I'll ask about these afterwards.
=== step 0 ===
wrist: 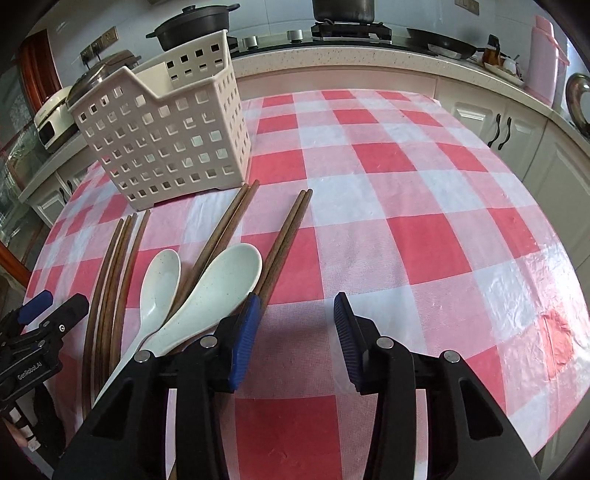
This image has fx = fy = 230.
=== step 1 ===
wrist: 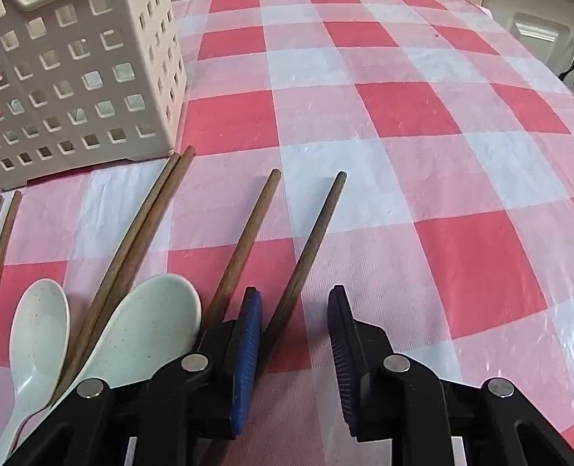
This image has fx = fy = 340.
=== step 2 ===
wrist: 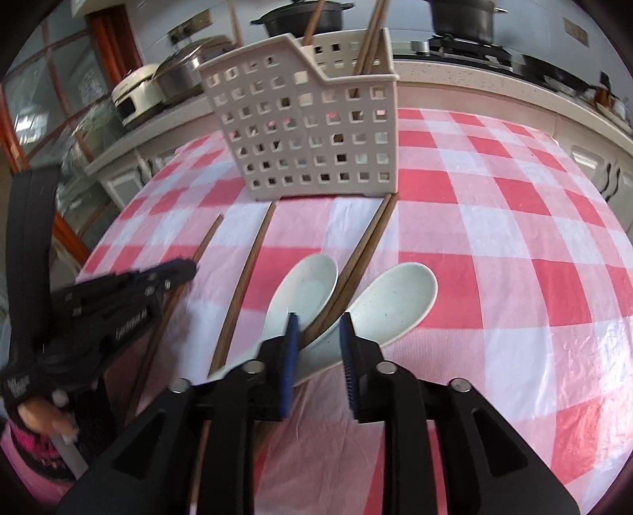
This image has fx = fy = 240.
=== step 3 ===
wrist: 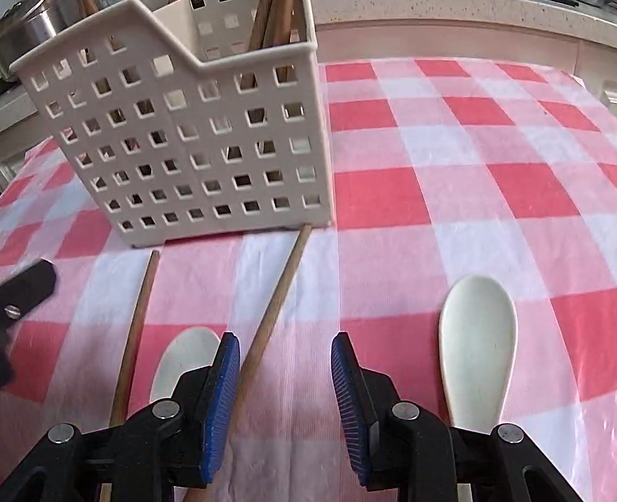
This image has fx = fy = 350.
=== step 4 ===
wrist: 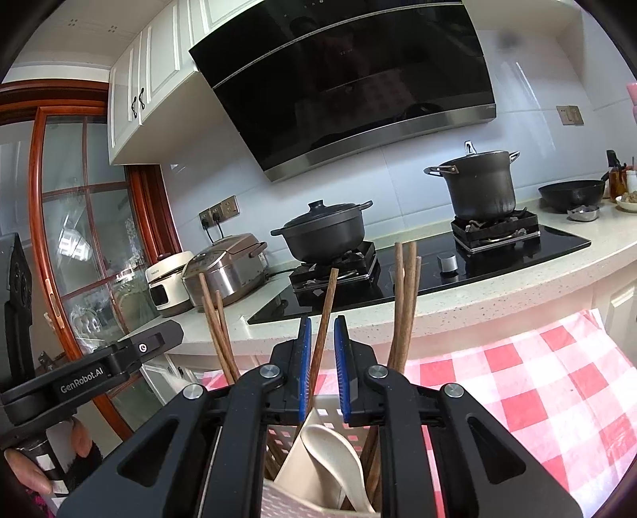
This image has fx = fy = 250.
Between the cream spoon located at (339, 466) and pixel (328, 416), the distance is five centimetres.
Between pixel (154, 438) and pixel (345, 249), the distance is sixty-one centimetres.
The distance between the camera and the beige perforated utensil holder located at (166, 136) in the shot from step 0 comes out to fifteen centimetres.
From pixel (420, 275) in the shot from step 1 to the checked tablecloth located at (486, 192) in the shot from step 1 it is seven centimetres.
